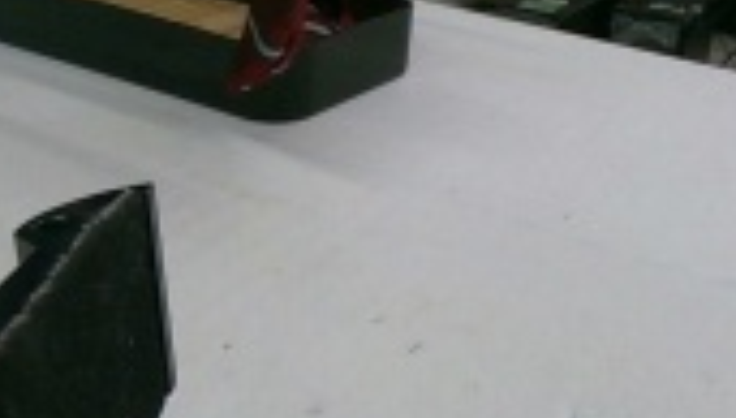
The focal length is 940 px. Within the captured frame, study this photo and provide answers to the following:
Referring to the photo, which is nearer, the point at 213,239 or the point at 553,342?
the point at 553,342

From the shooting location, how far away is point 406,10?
0.394 metres

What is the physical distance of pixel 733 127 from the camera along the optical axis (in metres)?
0.372

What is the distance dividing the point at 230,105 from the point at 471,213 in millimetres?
115

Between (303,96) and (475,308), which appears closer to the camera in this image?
(475,308)

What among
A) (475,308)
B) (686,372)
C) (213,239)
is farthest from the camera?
(213,239)

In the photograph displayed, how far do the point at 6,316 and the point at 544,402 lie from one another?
0.161 m

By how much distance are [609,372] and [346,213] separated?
4.02 inches

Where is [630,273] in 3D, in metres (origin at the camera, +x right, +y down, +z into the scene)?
(0.076, 0.019, 0.264)

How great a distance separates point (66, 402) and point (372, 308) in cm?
17.1

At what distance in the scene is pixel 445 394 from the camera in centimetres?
21.3

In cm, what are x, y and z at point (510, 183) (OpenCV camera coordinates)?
(4.9, -0.9, 31.4)

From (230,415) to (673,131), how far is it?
0.757ft

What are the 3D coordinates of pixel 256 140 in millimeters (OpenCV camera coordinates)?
(-40, -25, 342)

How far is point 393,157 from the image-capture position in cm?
33.1

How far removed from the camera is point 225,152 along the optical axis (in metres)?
0.331

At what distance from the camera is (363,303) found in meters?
0.247

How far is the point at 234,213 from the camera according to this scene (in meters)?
0.289

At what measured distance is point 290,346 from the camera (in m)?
0.229

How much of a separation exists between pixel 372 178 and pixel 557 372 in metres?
0.115

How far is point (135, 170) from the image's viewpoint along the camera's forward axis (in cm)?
31.4

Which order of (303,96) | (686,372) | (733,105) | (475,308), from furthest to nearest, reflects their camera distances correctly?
(733,105) → (303,96) → (475,308) → (686,372)

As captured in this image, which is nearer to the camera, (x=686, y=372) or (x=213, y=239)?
(x=686, y=372)
